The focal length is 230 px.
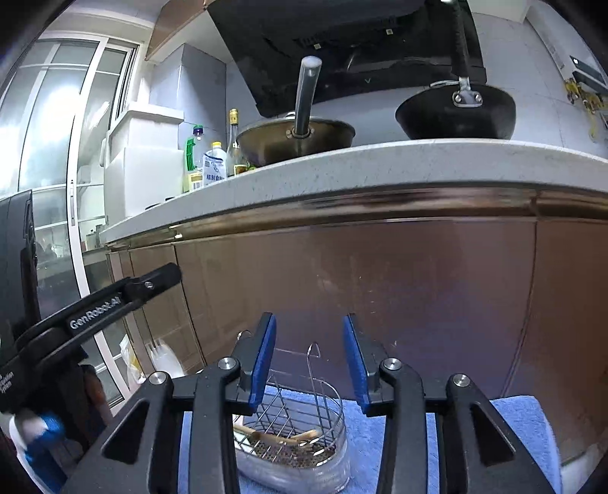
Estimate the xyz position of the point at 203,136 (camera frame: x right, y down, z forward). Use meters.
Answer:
(-0.346, -0.400, 0.634)

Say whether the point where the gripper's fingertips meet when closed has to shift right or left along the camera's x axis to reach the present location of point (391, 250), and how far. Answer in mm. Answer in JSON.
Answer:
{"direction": "right", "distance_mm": 89}

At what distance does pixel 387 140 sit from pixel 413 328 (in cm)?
68.7

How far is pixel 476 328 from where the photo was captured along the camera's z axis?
220mm

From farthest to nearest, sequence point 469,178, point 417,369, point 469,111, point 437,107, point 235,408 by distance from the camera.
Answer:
point 437,107
point 469,111
point 417,369
point 469,178
point 235,408

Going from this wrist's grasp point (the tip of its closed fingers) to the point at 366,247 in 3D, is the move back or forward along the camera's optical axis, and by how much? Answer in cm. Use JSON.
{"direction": "forward", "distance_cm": 12.6}

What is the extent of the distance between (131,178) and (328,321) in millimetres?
622

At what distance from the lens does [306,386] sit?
0.34 meters

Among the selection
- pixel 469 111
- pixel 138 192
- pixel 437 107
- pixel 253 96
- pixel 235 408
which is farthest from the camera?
pixel 253 96

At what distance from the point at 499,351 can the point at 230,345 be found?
1.415 ft

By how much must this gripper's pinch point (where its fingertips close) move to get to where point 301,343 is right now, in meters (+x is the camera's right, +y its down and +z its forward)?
(-0.013, 0.086, 0.193)

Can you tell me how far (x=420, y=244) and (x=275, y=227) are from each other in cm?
17.6

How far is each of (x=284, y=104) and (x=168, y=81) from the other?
55.7 cm

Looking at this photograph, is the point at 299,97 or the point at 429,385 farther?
the point at 299,97

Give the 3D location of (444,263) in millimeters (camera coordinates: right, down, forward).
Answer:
(146, 5, 224)

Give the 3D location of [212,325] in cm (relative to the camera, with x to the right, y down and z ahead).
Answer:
(-17.9, 12.4, 39.6)

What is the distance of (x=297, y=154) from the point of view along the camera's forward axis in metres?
0.53

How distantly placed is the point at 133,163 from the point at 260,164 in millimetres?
373

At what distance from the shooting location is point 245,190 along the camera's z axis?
291mm

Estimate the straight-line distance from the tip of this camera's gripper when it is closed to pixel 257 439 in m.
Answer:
0.12

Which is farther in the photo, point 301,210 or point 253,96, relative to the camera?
point 253,96

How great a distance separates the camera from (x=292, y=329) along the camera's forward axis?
1.057ft

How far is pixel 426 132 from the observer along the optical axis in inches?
16.11

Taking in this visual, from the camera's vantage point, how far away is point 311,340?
314 mm

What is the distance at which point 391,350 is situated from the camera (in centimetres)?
27.0

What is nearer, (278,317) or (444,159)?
(444,159)

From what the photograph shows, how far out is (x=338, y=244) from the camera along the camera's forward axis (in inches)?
10.53
